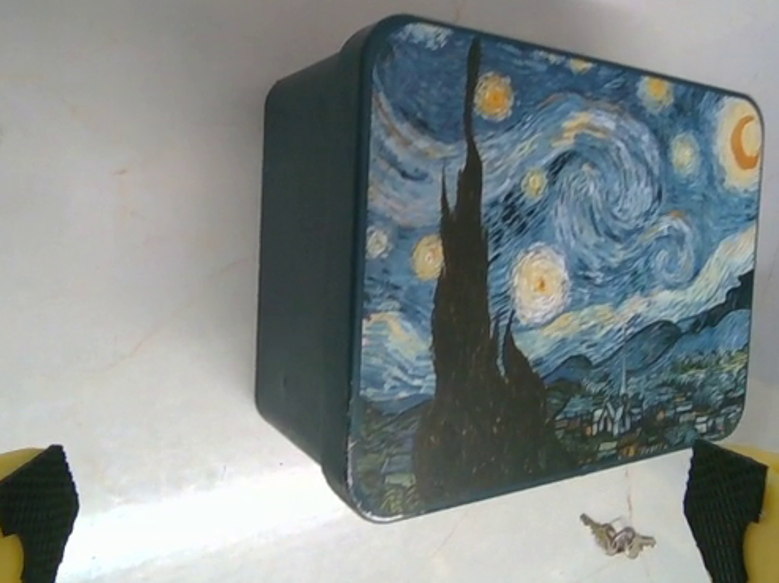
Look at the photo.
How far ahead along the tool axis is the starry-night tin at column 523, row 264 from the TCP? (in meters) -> The starry-night tin at column 523, row 264 is 0.085 meters ahead.
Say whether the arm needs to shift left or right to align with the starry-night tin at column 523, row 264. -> Easy: right.
